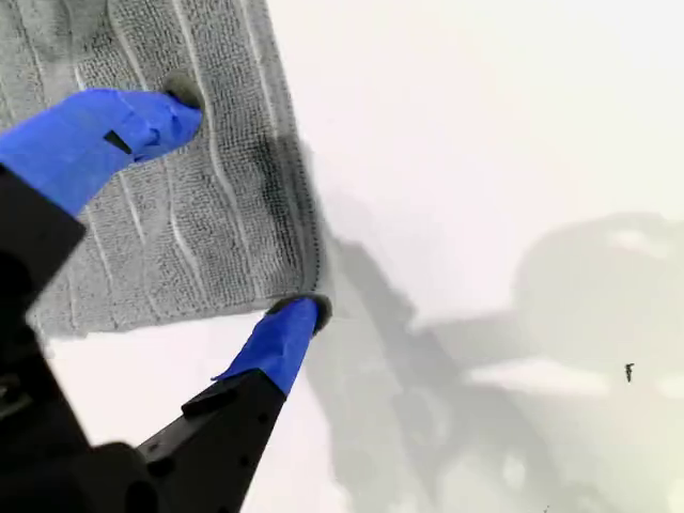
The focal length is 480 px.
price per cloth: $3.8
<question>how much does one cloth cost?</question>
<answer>$3.8</answer>
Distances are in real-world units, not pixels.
<question>Work out how far the spot at (404, 128) is from the spot at (106, 243).</question>
<answer>about 11.7 cm</answer>
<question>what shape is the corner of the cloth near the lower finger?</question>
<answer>it's roughly a right angle with a slightly rounded tip.</answer>
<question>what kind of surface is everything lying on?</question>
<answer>it's a plain, smooth white surface with some shadows on it.</answer>
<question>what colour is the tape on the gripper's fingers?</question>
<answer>bright blue</answer>
